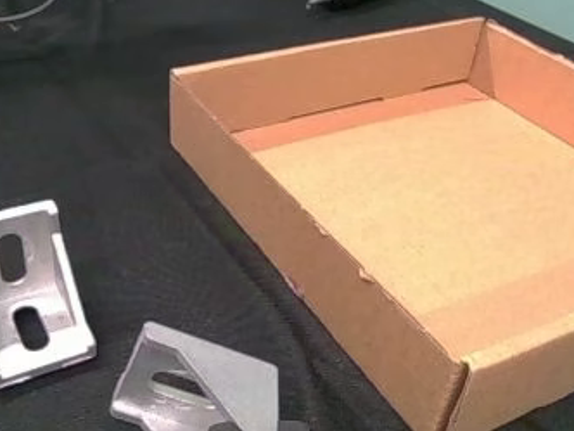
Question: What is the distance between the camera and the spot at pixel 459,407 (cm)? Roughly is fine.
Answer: 20 cm

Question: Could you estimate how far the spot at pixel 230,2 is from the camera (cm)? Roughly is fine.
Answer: 51 cm

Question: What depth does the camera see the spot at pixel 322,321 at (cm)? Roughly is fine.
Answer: 25 cm

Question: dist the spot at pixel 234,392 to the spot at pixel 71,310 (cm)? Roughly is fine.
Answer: 9 cm

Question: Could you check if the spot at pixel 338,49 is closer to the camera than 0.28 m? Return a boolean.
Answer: False

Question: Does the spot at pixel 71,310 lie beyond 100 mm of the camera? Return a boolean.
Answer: True

